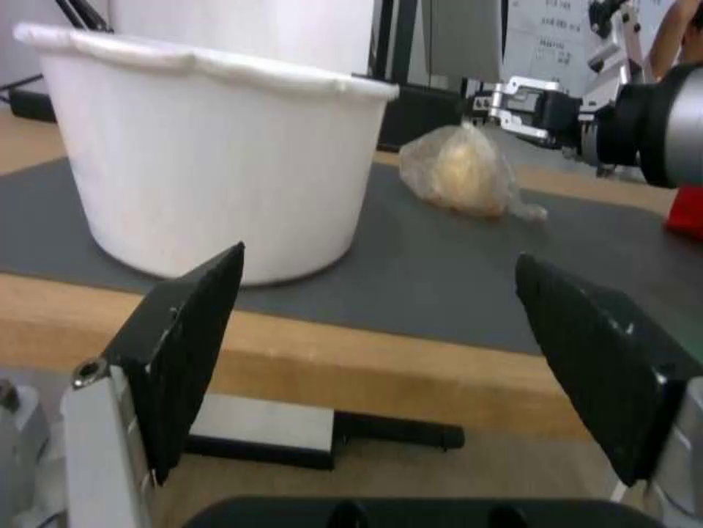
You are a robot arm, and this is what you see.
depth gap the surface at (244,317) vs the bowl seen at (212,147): 1.1 in
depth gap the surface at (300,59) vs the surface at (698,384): 26.6 in
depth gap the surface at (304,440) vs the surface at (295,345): 36.6 in
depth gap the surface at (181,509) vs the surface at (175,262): 30.3 in
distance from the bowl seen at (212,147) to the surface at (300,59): 24.8 in
